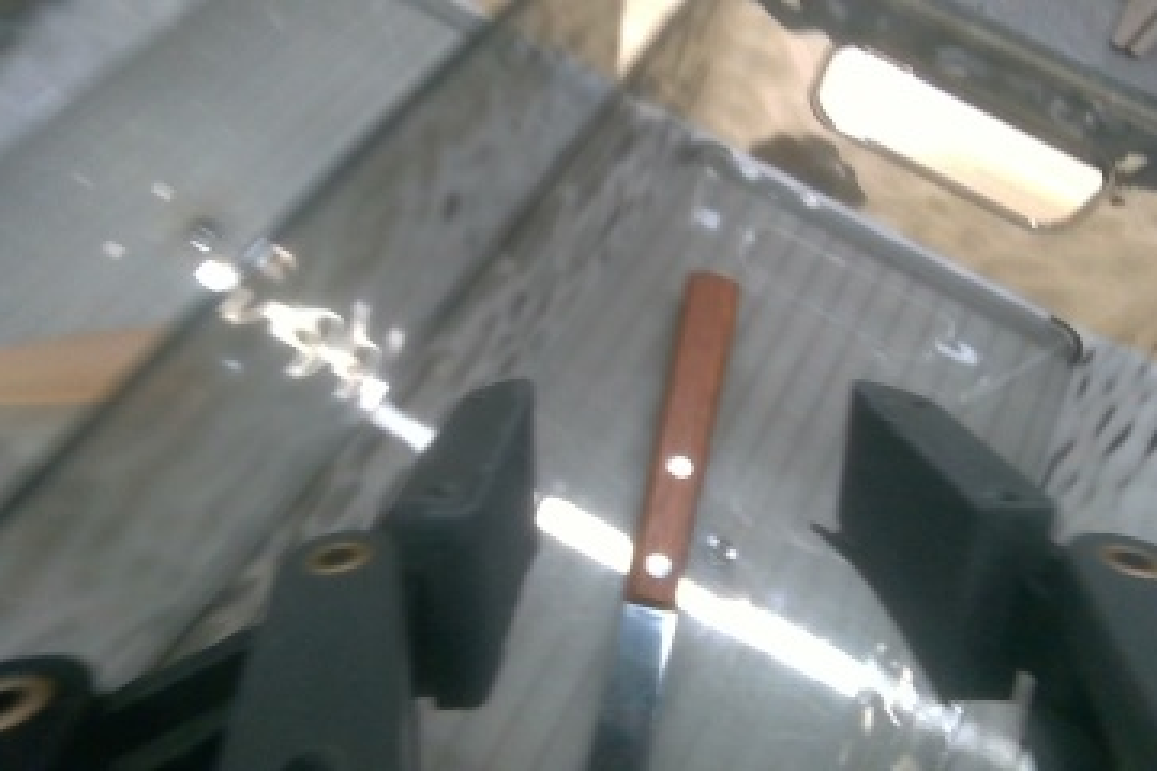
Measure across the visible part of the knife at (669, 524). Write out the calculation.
Physical size ≈ 1.4 cm
Edge pixels: (641, 519), (691, 529)
Size in the image = √((691 - 641)² + (529 - 519)²) = 51 px
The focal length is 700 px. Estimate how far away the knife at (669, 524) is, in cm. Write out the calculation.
Distance from the camera = focal length × physical size / size in the image = 700 × 1.4 / 51 = 19.2 cm
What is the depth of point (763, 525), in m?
0.198
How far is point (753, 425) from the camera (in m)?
0.209
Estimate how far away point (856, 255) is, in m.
0.234
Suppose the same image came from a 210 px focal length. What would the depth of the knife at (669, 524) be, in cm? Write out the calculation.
Distance from the camera = focal length × physical size / size in the image = 210 × 1.4 / 51 = 5.8 cm
